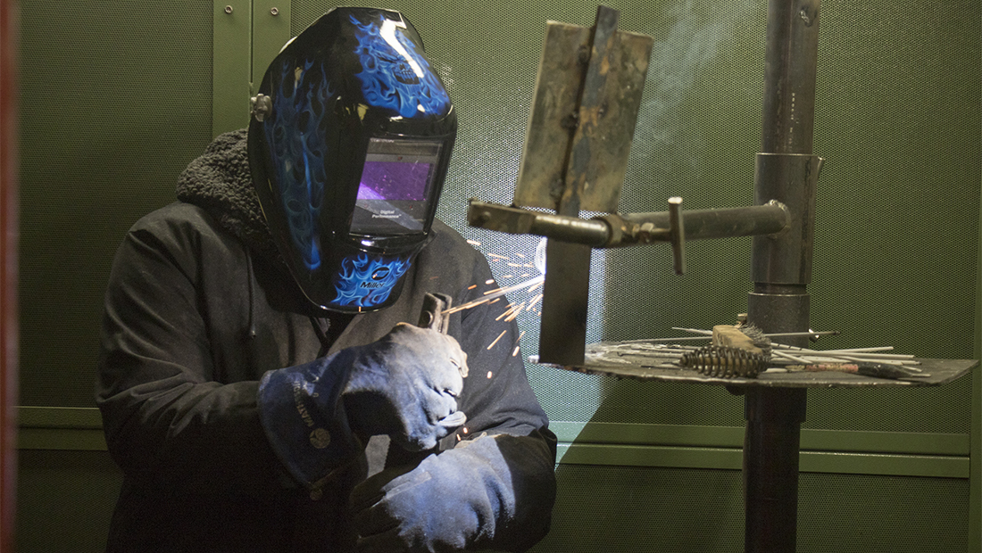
> Estimate the camera's range to the welded steel plate at column 581, row 119.
1.20 meters
> what depth is the welding glove at column 363, row 400 at
1.40 meters
> The welded steel plate at column 581, row 119 is how far from the helmet viewing lens at column 395, row 187?
0.39 meters
> Is the surface at column 45, row 270 more than 3.6 meters from where the picture was taken? Return a boolean.
false
> Which lies at a shorter distance from the camera: the helmet viewing lens or the surface at column 3, row 152?
the surface at column 3, row 152
> From this vantage point, how far off is the glove cuff at column 308, row 418?
1.41 meters
> does the camera sit more than 2 meters from the welding helmet
Return a boolean.
false
> How far is the surface at column 699, row 425 from me, looking through this camera?
1.88 meters
